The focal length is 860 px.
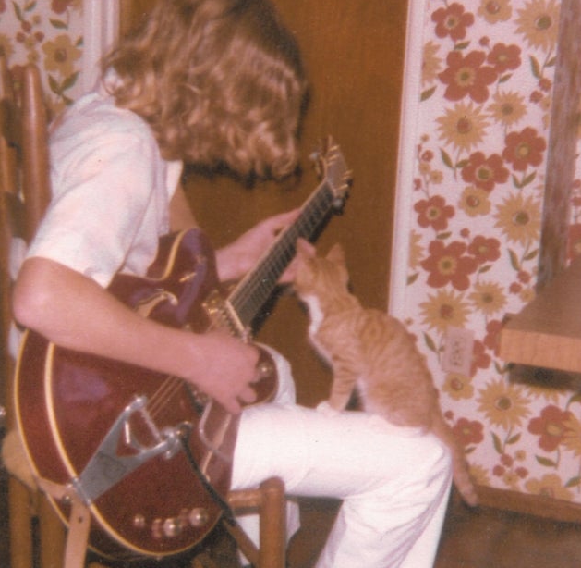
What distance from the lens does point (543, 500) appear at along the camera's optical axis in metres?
2.23

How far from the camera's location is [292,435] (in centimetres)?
127

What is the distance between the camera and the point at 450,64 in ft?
6.79

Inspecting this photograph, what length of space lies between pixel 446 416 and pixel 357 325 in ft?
2.85

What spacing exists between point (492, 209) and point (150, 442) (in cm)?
126

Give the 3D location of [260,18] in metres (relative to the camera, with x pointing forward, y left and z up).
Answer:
(1.29, 0.05, 0.40)

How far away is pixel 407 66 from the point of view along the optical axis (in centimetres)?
211

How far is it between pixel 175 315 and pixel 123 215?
0.19 metres

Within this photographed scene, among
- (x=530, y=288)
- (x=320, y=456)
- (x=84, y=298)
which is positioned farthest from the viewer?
(x=530, y=288)

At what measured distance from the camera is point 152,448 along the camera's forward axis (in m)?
1.13

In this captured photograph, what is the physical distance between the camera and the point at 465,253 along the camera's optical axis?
2.16 metres

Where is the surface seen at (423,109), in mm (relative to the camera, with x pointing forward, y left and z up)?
(2125, -328, 430)

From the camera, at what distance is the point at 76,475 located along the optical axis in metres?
1.08

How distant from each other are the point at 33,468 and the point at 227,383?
0.91 feet

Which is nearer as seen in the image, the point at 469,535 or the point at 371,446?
the point at 371,446

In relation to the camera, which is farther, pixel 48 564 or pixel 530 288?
pixel 530 288

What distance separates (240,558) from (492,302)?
869mm

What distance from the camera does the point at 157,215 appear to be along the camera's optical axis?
130 centimetres

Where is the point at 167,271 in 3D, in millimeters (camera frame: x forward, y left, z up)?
(1242, 177, 18)

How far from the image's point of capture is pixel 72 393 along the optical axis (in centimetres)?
107

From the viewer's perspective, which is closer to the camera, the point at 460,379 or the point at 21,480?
the point at 21,480

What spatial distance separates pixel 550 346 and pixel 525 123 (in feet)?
4.16

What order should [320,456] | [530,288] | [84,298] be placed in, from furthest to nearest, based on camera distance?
1. [530,288]
2. [320,456]
3. [84,298]
